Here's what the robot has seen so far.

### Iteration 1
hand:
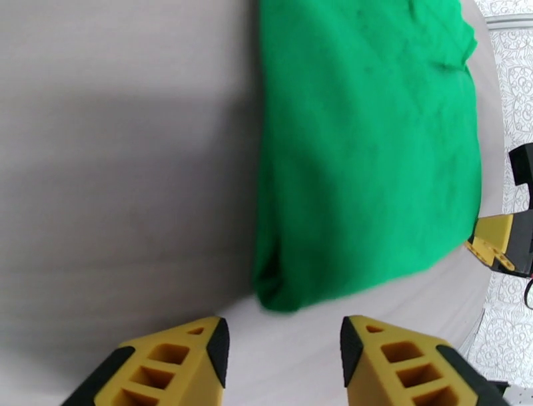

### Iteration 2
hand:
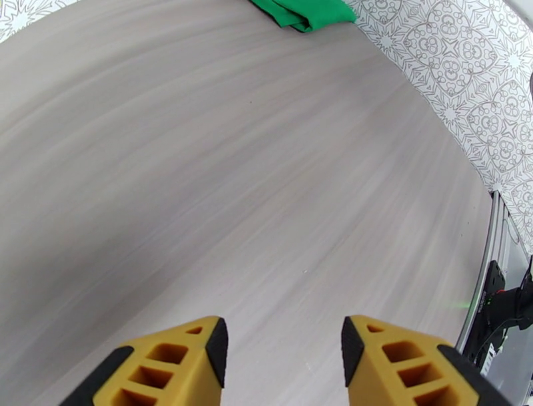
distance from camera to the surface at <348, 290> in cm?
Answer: About 24.5 cm
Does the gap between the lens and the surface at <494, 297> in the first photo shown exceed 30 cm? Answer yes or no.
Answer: Yes
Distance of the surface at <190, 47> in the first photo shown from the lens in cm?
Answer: About 7.8 cm
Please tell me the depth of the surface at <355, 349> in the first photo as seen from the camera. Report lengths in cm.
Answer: About 7.5 cm
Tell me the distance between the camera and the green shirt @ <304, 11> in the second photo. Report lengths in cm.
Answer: About 36.5 cm
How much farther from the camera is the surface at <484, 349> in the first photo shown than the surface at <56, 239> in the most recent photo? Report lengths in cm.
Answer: 37.0 cm
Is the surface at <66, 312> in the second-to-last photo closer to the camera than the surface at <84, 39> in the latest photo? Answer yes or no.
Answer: Yes
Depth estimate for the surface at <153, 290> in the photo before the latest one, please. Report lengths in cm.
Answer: About 8.0 cm
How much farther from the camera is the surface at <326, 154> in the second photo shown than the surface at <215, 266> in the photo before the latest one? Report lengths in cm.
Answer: 20.8 cm
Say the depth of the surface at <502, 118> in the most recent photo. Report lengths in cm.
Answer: About 41.6 cm
